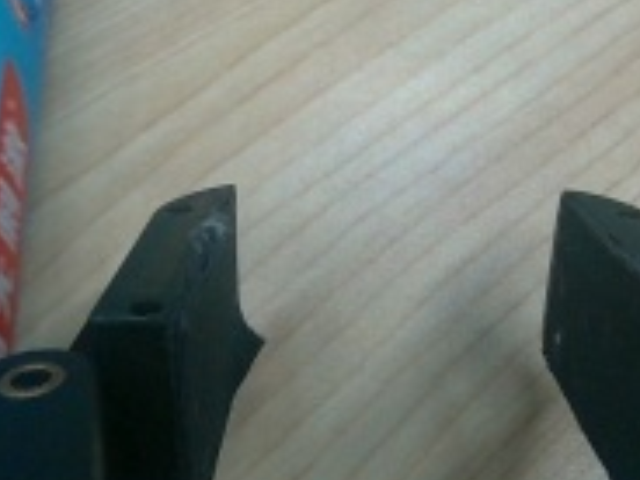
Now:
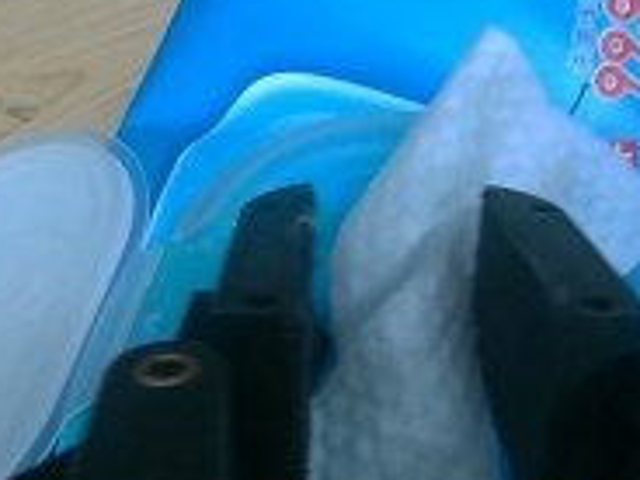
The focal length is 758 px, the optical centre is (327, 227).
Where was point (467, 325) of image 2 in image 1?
moved
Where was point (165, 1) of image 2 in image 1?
out of view
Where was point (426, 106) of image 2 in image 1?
out of view
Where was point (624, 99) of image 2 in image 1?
out of view
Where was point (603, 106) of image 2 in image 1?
out of view
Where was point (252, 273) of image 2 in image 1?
on the gripper
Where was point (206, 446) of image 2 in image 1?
on the gripper
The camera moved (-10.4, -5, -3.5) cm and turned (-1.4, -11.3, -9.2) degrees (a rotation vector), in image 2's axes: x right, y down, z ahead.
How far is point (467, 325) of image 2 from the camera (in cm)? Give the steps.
Match in image 1: it moved, so can't triangulate
Estimated depth ≈ 9.7 cm
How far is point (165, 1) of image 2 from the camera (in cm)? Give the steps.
Match in image 1: out of view, so can't triangulate
Estimated depth ≈ 23.9 cm
